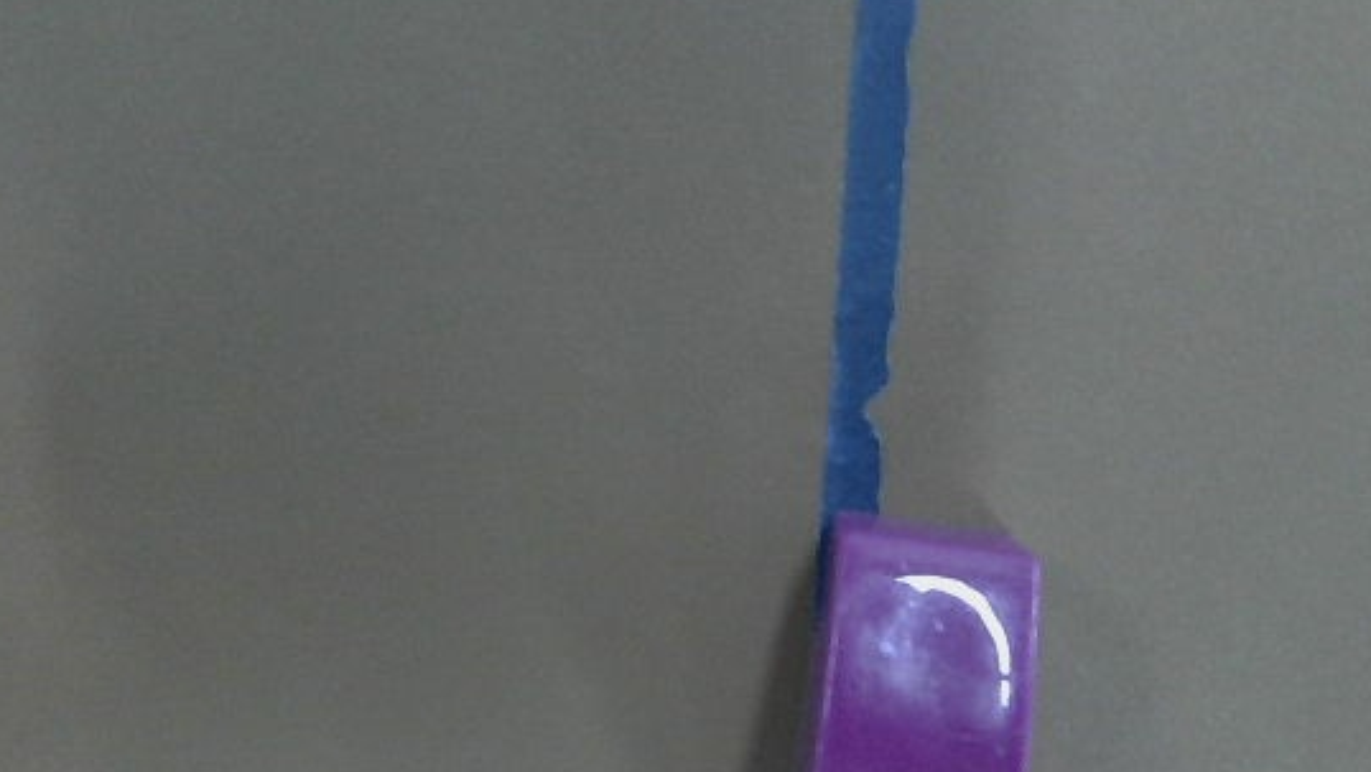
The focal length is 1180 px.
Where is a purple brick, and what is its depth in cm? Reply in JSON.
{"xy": [926, 689], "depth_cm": 17.0}
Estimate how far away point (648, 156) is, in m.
0.190
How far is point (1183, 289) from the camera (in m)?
0.193
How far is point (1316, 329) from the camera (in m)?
0.193
